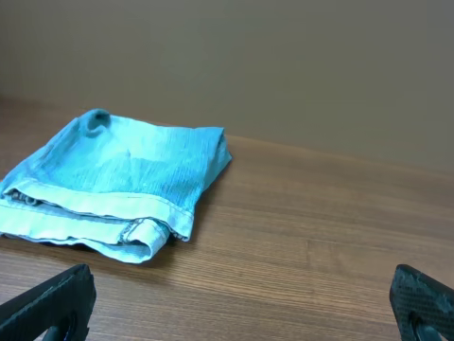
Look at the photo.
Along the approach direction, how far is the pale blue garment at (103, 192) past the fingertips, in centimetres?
Along where the gripper points, the separation between its tips and the pale blue garment at (103, 192) is 21.8cm.
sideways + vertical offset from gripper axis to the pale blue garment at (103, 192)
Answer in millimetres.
Aligning the claw with the pale blue garment at (103, 192) in the end effector's frame takes 154mm left and 96mm down.
